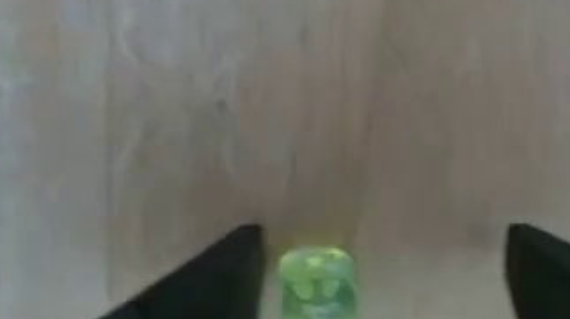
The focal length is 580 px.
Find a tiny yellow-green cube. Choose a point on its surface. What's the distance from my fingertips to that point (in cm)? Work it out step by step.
Where the fingertips would meet: at (382, 245), depth: about 11.0 cm
Tiny yellow-green cube: at (320, 296), depth: about 11.0 cm
Forward = object depth - fingertip depth = 11.0 - 11.0 = 0.0 cm
Right of the fingertips: about -1.2 cm
Down from the fingertips: about 1.0 cm
Total distance = sqrt(forward^2 + right^2 + down^2) = sqrt(0.0^2 + (-1.2)^2 + 1.0^2) = 1.6 cm
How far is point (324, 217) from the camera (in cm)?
10.8
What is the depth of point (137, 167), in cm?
10.2
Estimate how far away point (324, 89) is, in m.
0.100
